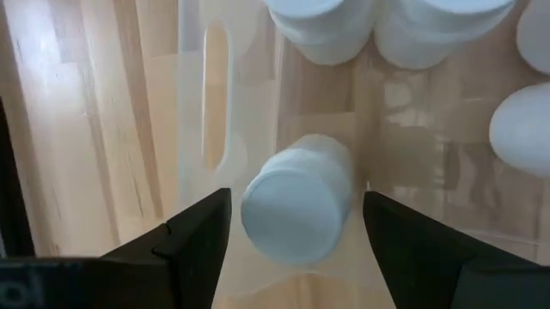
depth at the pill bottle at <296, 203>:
0.09 meters
